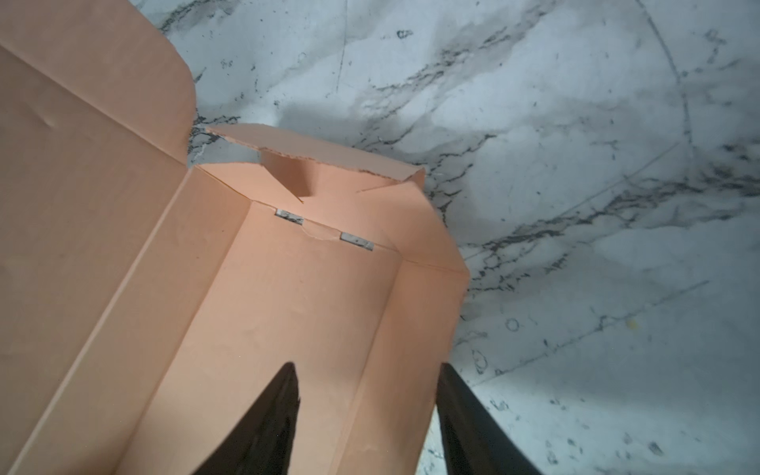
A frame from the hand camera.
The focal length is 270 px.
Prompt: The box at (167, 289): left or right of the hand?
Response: Left.

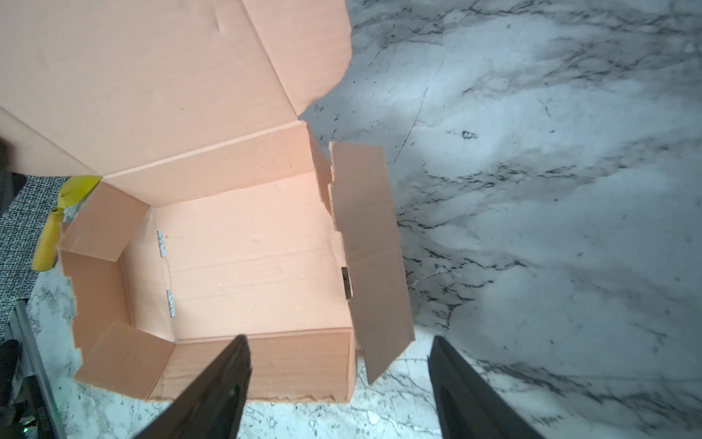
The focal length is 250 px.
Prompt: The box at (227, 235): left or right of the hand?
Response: Left.

